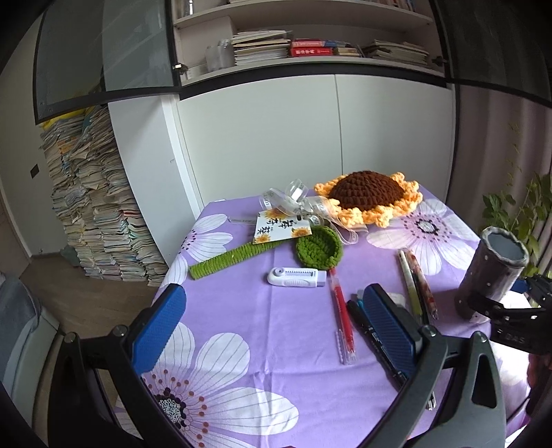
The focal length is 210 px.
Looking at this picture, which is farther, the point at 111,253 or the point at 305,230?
the point at 111,253

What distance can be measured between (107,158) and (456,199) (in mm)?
1555

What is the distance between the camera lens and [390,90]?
0.531 meters

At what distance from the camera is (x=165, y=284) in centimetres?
29.8

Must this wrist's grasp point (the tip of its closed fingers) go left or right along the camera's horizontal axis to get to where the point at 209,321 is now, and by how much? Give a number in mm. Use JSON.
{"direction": "left", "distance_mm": 84}

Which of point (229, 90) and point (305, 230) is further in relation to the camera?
point (229, 90)

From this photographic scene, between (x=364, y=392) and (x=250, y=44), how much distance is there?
2.784ft

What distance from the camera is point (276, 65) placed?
519 millimetres

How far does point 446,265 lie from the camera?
0.245 m

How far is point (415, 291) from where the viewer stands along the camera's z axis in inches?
8.60

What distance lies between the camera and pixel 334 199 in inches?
14.19

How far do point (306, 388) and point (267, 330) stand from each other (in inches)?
3.28

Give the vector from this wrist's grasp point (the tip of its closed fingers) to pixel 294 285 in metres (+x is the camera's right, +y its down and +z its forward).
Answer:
(0.023, 0.045, 0.142)

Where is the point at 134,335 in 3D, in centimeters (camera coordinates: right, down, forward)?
(-5.7, 4.4, 6.1)

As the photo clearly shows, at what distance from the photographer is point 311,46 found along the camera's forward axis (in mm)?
479

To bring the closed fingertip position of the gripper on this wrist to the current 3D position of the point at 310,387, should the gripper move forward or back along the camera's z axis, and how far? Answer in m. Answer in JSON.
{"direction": "forward", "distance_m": 0.026}

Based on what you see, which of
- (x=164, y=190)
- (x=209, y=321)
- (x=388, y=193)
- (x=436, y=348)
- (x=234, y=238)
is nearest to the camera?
(x=436, y=348)

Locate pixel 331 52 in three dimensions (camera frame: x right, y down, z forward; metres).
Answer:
(0.171, -0.550, 0.493)

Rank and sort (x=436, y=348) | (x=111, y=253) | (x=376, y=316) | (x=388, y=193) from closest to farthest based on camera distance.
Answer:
(x=436, y=348)
(x=376, y=316)
(x=388, y=193)
(x=111, y=253)

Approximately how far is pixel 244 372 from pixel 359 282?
182 mm

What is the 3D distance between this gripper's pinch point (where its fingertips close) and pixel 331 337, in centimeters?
12.7

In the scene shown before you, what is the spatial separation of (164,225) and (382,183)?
74.5cm

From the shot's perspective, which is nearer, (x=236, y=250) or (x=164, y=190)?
(x=236, y=250)

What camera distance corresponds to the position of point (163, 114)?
51.6cm

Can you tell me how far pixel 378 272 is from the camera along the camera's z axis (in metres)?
0.269

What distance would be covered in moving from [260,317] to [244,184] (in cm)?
55.3

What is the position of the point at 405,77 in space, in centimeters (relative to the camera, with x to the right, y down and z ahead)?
(45.7, -52.7, 51.0)
